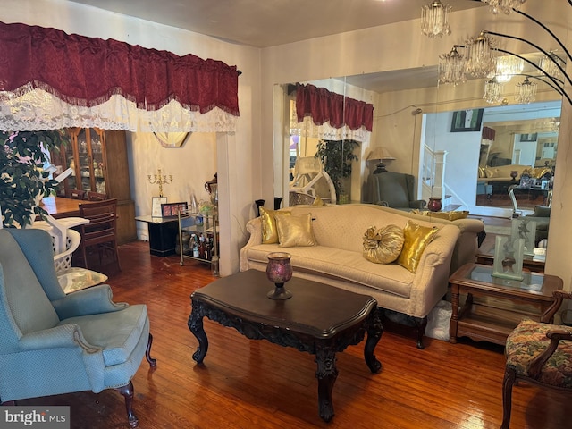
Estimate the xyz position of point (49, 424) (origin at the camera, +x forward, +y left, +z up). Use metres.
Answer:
(2.09, 1.29, -1.15)

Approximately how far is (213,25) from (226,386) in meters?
3.10

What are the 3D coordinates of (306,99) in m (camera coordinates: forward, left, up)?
(4.30, -0.23, 1.29)

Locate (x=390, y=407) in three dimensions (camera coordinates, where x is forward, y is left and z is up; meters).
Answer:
(2.23, -0.61, -1.13)

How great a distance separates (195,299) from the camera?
261cm

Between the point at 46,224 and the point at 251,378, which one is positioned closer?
the point at 251,378

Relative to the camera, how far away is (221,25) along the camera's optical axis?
3578 millimetres

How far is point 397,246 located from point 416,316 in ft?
1.98

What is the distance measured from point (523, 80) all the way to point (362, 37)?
1.47m

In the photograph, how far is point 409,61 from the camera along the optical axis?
3482mm

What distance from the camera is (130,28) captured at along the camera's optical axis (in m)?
3.32

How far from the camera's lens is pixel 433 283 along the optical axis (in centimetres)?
296

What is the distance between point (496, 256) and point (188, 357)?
2.47 m

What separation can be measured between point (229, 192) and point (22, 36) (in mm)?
2300

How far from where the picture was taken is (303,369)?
104 inches

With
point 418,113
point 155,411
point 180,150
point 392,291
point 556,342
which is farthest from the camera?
point 180,150

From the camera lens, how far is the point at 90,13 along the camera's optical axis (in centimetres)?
304

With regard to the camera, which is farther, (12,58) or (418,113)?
(418,113)

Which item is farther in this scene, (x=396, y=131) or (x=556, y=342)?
(x=396, y=131)

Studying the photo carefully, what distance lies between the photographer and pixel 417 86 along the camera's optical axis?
11.6ft

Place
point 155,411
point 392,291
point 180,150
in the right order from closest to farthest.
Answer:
point 155,411 → point 392,291 → point 180,150

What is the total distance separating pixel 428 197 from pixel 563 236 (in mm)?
1084

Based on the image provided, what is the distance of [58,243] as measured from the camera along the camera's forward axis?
3807 millimetres
